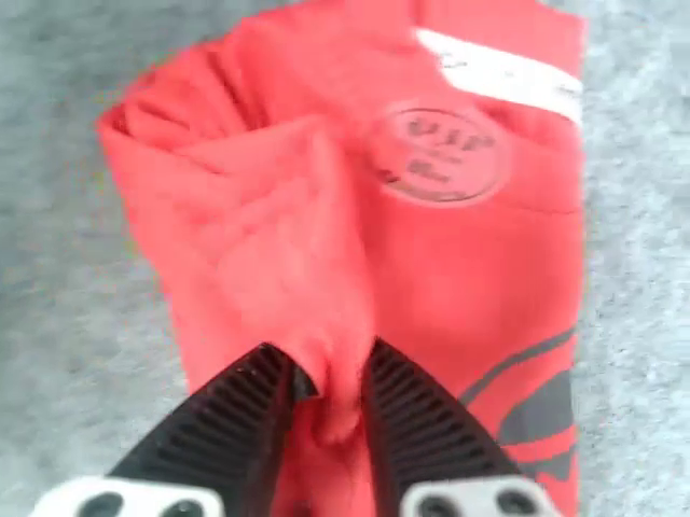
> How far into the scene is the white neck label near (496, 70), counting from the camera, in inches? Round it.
5
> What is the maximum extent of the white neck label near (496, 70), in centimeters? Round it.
4
